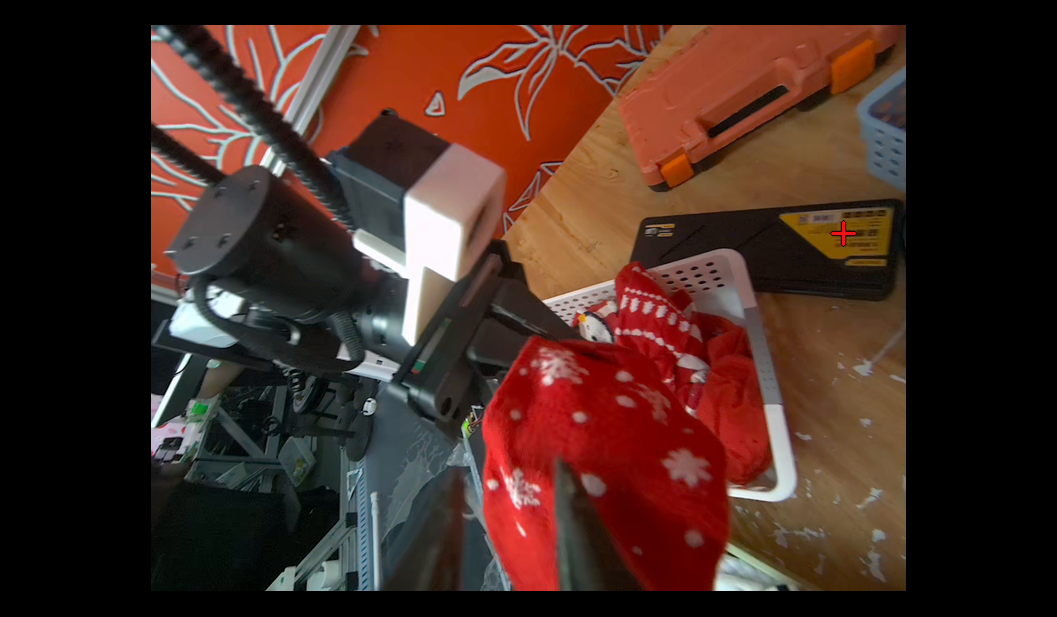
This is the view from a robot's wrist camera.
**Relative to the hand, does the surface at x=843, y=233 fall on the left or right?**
right

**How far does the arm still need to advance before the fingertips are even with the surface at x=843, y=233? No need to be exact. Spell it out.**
twenty-four centimetres

